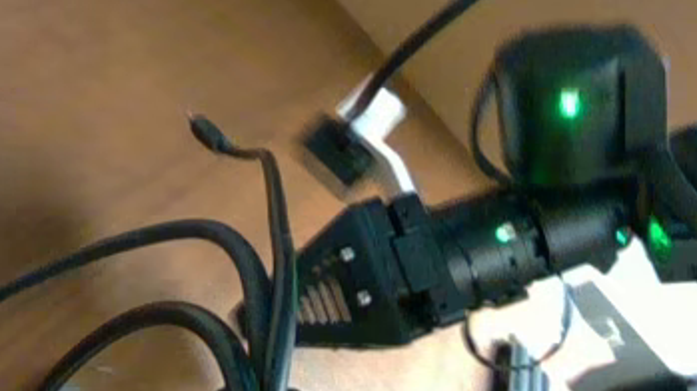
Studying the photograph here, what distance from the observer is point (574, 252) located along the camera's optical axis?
1.087ft

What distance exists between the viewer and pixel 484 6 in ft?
2.958

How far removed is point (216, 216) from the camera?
0.470m

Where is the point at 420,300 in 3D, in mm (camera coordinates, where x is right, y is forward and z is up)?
(32, 301, -48)

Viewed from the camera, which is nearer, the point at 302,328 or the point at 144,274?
the point at 302,328

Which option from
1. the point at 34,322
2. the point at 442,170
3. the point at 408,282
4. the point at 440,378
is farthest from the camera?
the point at 442,170

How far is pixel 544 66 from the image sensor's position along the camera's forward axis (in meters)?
0.292

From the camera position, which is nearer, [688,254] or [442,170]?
[688,254]

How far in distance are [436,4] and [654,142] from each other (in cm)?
65.2

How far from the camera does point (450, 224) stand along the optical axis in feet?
1.075

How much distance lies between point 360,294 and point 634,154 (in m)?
0.141

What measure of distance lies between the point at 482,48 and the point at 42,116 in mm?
665

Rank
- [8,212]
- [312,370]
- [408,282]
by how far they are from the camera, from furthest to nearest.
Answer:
1. [312,370]
2. [8,212]
3. [408,282]

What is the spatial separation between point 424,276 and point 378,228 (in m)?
0.030

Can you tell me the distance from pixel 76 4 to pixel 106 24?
2.7cm

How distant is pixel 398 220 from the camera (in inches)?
12.21

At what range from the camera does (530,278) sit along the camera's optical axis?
333mm

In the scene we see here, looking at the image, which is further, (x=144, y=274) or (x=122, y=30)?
(x=122, y=30)

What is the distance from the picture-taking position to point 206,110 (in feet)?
1.768

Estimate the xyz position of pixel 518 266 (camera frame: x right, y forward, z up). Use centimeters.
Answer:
(8.1, 32.6, -3.4)

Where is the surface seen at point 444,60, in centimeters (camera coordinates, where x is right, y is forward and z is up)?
(13.4, 94.7, 19.3)

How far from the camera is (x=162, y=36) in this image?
55.3 centimetres

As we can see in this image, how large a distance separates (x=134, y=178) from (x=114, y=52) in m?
0.122
